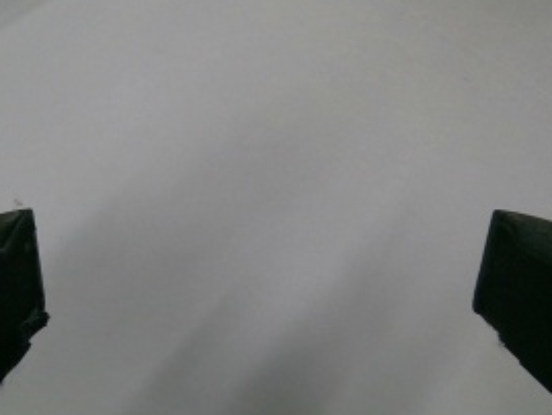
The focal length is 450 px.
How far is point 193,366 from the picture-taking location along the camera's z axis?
0.448 feet

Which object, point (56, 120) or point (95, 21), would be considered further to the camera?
point (95, 21)

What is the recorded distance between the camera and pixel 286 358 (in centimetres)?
14.1

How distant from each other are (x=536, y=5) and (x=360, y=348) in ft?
0.594

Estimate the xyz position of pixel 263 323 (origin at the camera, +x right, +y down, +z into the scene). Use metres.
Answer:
(-0.004, 0.038, 0.145)

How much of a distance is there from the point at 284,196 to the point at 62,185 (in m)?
0.082

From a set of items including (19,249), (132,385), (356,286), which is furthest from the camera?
(356,286)

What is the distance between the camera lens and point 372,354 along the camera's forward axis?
5.70 inches

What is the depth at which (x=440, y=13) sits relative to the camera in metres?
0.212

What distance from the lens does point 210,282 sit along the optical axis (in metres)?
0.148

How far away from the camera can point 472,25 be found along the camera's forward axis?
210 mm

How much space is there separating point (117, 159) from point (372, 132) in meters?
0.099

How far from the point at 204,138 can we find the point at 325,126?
0.048 m

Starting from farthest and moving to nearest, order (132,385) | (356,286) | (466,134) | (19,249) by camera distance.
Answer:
(466,134)
(356,286)
(132,385)
(19,249)

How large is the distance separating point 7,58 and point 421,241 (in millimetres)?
181

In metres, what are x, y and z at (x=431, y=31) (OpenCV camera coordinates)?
(0.068, -0.077, 0.206)

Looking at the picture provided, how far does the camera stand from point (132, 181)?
0.160m

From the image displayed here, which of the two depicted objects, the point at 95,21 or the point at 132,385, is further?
the point at 95,21

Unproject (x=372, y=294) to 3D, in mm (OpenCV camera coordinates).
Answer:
(32, 29, 153)

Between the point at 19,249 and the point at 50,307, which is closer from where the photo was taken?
the point at 19,249

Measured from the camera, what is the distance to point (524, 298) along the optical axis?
87 millimetres

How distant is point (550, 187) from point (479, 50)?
68mm

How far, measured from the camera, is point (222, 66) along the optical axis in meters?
0.187
